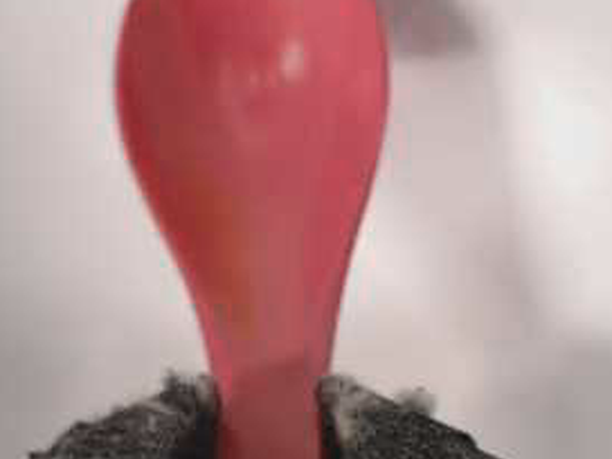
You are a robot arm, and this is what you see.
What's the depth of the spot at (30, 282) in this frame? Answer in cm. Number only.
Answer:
23.2
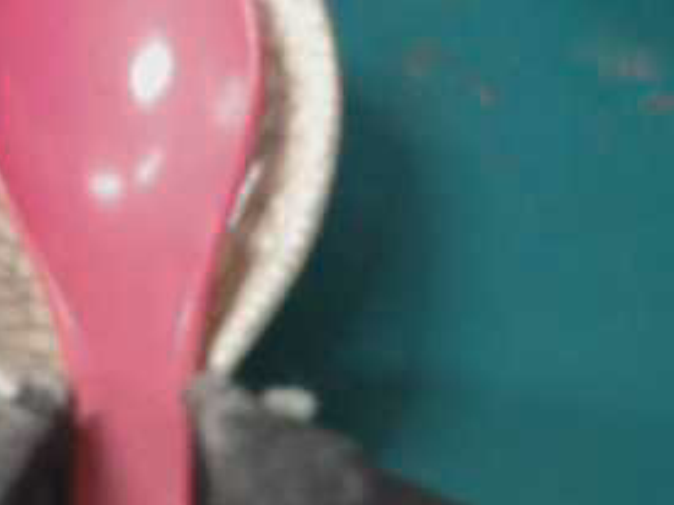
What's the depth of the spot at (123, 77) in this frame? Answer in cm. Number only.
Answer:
19.5
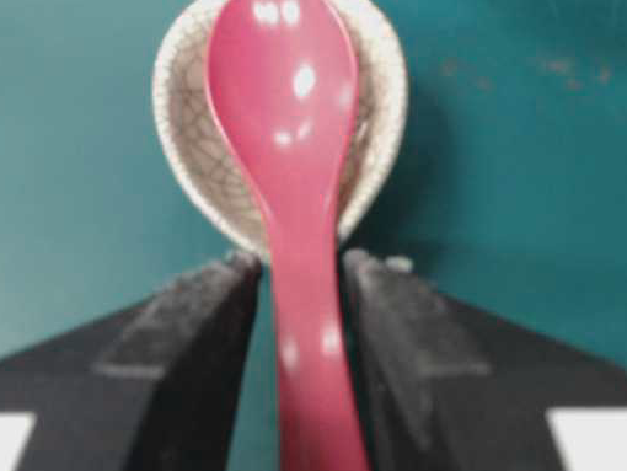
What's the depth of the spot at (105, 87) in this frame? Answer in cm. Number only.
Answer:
23.5
